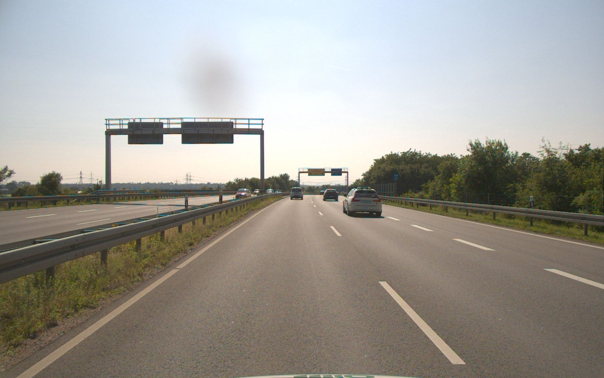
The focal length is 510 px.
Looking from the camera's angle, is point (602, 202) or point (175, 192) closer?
point (602, 202)

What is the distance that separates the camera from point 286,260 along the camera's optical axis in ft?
35.5

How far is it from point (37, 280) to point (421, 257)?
8.06 metres

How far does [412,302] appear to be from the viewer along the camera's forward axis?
699 cm

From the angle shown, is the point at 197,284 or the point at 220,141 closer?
the point at 197,284

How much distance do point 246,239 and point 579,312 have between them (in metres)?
9.89

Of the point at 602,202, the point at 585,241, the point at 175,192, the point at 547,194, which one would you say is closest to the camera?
the point at 585,241

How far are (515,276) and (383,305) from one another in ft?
12.3

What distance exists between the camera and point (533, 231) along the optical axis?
19.8 meters

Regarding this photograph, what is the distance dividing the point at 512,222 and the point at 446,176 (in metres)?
19.9

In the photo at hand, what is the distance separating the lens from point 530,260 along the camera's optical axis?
11369mm

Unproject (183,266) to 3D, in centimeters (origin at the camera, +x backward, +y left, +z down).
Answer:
(-976, 238, 148)

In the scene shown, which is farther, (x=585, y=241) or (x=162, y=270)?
(x=585, y=241)

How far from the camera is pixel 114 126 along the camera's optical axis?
167 feet

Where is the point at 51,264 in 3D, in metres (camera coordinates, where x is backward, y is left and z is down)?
(-6.09, 3.06, 0.89)

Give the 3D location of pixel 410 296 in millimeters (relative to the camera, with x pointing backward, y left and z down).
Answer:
(-7351, -1495, 1528)

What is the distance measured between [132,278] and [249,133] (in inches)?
1695

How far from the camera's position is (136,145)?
51.4m

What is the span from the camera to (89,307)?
6.45m

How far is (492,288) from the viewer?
8098mm

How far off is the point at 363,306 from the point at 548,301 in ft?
8.83

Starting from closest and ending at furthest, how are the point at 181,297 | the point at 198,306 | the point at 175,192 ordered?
the point at 198,306
the point at 181,297
the point at 175,192

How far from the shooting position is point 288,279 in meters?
8.55
